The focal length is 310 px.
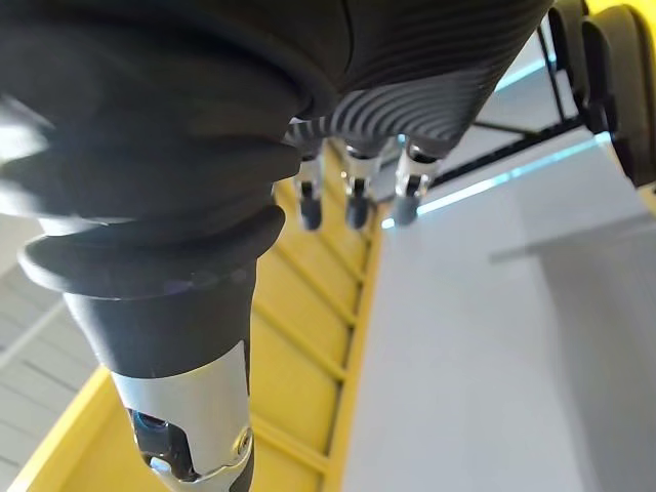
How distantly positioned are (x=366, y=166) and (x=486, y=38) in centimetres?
10.6

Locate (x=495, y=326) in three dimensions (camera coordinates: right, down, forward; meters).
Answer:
(0.488, 0.183, 0.870)

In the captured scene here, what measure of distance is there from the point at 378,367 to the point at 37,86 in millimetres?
1080

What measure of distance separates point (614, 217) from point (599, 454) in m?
0.626

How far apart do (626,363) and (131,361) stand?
2.992 ft

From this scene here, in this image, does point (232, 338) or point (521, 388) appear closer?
point (232, 338)

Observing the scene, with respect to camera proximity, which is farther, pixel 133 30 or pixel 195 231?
pixel 195 231

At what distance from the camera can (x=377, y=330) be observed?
1.128m

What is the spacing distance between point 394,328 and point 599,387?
1.800 ft

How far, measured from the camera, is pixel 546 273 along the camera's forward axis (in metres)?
0.876

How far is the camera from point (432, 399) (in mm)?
854

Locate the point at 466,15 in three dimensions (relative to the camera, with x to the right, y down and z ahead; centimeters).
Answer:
(3.0, -5.1, 6.4)

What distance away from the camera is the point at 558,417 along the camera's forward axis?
66.0cm

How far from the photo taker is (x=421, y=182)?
16.9cm

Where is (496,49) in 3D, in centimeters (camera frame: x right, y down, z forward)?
(4.1, -5.0, 7.2)

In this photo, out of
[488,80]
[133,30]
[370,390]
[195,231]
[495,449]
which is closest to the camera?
[133,30]

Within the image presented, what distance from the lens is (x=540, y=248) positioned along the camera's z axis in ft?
3.069

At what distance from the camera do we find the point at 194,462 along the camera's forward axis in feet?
0.308

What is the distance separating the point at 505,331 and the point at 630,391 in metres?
0.269

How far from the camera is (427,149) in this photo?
13.4 cm

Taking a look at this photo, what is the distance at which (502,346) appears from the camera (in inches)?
32.44

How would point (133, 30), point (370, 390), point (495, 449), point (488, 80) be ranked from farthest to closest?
1. point (370, 390)
2. point (495, 449)
3. point (488, 80)
4. point (133, 30)

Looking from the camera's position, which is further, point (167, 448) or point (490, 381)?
point (490, 381)
